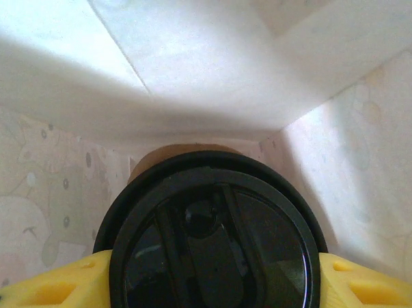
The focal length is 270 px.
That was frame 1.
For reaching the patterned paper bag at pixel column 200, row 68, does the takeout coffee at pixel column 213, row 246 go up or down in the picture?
Up
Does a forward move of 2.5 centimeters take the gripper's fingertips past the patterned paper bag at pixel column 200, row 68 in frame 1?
Yes
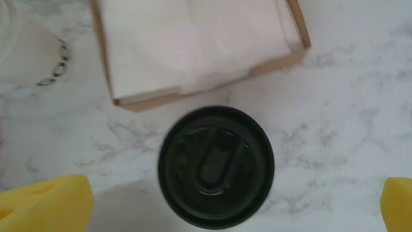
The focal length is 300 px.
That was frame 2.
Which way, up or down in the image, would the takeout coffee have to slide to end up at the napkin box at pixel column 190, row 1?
Up
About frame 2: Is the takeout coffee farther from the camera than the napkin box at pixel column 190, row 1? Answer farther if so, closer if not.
Closer
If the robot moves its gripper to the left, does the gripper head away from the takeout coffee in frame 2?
No
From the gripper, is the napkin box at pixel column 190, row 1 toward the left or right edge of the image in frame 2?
Left
